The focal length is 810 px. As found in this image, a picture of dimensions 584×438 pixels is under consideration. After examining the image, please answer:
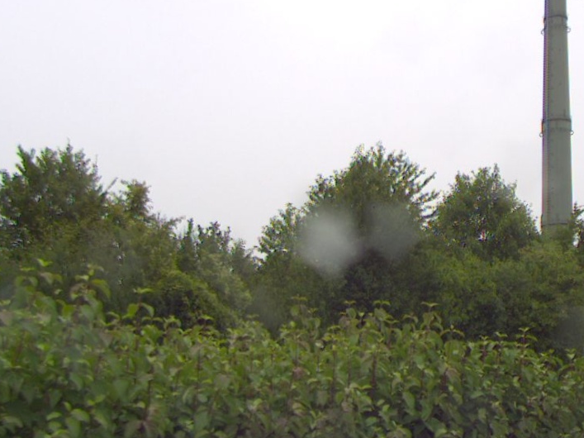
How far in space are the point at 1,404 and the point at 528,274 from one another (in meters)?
29.9

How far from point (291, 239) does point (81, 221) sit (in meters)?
8.91

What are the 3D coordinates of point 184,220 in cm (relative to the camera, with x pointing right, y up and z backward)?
(-402, -9, -3139)

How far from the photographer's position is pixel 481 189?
135 ft

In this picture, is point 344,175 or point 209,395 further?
point 344,175

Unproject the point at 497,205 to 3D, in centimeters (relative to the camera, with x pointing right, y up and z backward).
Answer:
(1074, 68, -4212)

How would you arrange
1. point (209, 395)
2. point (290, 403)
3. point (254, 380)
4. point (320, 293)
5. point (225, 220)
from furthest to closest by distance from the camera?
point (225, 220) > point (320, 293) > point (254, 380) > point (290, 403) > point (209, 395)

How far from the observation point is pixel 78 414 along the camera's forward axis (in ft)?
8.03

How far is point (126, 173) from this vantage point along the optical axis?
32.8 meters

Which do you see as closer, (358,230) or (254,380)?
(254,380)

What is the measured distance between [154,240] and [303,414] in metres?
22.6

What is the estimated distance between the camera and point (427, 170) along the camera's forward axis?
3869 cm

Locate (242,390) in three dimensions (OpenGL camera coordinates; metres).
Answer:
(-0.16, -0.54, -2.66)

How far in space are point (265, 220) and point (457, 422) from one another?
31723 millimetres

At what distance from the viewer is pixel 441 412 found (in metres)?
2.89

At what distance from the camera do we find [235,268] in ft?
102

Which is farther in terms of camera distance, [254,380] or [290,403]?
[254,380]

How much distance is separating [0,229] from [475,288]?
1747 centimetres

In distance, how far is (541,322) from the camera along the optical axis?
30.3 m

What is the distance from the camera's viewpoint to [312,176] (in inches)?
1471

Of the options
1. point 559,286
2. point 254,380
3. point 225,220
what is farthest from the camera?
point 225,220

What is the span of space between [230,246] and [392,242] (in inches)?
255

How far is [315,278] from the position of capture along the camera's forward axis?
90.8 feet
